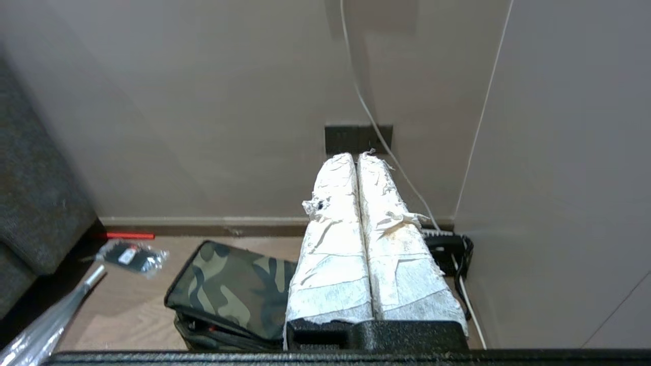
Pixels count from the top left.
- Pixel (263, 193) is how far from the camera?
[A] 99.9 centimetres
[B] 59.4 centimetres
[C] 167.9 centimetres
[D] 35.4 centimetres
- [A] 99.9 centimetres
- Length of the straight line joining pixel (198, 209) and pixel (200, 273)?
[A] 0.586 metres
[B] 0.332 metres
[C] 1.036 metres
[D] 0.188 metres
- [B] 0.332 metres
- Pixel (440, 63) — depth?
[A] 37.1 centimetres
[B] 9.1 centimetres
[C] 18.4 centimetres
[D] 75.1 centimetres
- [D] 75.1 centimetres
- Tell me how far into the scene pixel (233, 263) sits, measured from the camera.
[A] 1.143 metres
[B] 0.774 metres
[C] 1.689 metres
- [B] 0.774 metres
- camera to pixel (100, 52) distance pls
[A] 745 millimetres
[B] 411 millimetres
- [A] 745 millimetres
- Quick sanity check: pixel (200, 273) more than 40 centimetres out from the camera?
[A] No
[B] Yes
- [B] Yes
